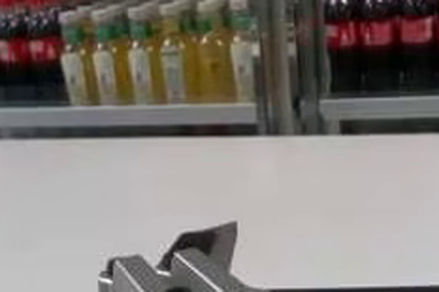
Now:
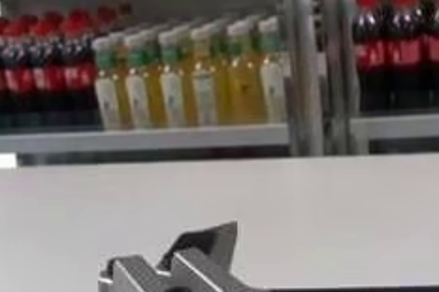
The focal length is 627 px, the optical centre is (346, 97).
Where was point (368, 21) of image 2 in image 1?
[340, 1]
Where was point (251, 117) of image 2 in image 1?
[220, 96]
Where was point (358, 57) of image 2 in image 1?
[330, 37]
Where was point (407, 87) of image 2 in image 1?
[378, 69]
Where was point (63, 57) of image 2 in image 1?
[28, 30]
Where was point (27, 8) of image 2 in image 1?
out of view
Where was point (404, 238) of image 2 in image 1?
[361, 219]
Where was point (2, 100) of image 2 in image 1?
out of view
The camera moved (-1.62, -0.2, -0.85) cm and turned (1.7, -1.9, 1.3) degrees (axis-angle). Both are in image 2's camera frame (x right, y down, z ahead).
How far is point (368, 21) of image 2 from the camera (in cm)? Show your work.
Same point in image 1: (340, 1)
Lens distortion: small
Corrected for the turn = (340, 1) rotated by (-1.7, 1.9, -1.3) degrees = (359, 20)
Shift in x = 359 - 368 = -9 px, too small to triangulate
Depth by eye ≈ 116.0 cm
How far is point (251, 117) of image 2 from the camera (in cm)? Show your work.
Same point in image 1: (220, 96)
Lens distortion: small
Corrected for the turn = (220, 96) rotated by (-1.7, 1.9, -1.3) degrees = (242, 117)
Shift in x = 242 - 251 = -9 px, too small to triangulate
Depth by eye ≈ 124.0 cm
